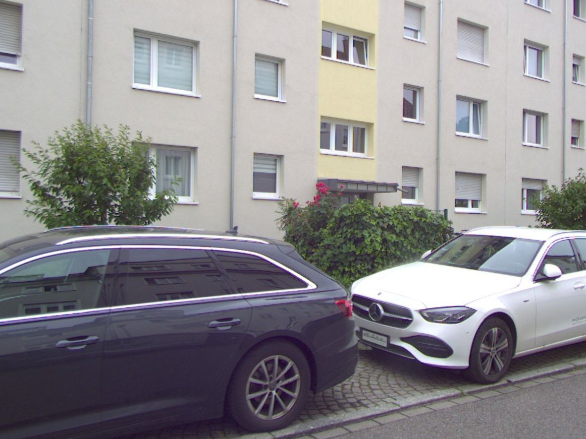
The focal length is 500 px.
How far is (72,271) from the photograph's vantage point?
435cm

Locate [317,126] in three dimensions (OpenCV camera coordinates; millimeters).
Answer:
(883, -3245, 18070)

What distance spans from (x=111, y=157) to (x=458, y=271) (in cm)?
691

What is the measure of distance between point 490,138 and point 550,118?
4179 millimetres

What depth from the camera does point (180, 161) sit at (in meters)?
13.3

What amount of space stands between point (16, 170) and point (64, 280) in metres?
7.77

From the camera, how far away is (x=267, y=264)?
401 cm

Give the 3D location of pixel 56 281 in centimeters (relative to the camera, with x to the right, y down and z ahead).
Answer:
(-214, 54, 444)

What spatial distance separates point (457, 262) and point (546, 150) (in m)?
18.3

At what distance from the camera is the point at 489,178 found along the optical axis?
19.5 m

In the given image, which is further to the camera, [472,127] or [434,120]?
[472,127]

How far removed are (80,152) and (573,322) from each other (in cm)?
819

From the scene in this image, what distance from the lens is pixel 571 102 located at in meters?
22.6

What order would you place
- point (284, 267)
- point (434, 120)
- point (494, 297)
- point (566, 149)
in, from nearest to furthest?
1. point (284, 267)
2. point (494, 297)
3. point (434, 120)
4. point (566, 149)

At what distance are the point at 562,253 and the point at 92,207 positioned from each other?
23.8 ft

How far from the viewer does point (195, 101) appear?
42.9ft

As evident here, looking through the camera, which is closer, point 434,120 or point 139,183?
point 139,183

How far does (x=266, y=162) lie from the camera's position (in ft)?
48.1

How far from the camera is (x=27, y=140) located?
8988 millimetres

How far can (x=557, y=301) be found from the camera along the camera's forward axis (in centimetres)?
567

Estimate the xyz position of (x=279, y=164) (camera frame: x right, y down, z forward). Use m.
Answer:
(-0.42, -1.57, 14.55)

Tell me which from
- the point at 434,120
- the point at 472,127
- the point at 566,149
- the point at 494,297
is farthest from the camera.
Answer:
the point at 566,149

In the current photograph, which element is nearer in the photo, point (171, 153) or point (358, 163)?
point (171, 153)
